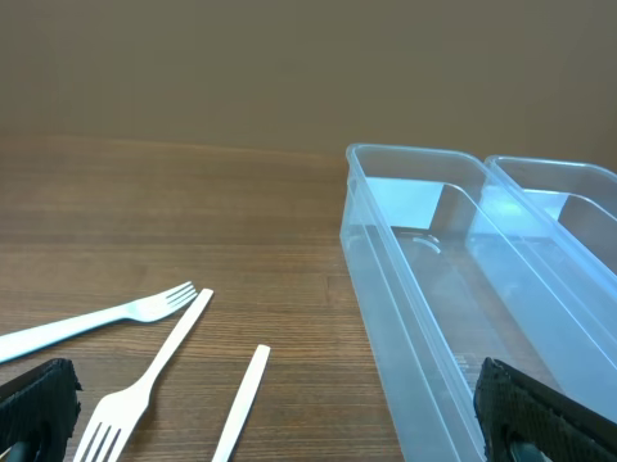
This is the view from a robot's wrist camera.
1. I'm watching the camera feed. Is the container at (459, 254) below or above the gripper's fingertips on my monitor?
above
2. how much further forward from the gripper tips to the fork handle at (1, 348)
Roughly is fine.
0.15 meters
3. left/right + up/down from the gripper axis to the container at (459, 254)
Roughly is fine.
0.19 meters to the right, 0.14 meters down
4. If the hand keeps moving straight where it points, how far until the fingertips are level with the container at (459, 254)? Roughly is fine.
0.31 meters
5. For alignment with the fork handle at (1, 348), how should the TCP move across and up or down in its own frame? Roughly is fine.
0.19 meters to the left, 0.12 meters down
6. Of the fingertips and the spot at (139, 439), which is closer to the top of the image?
the fingertips
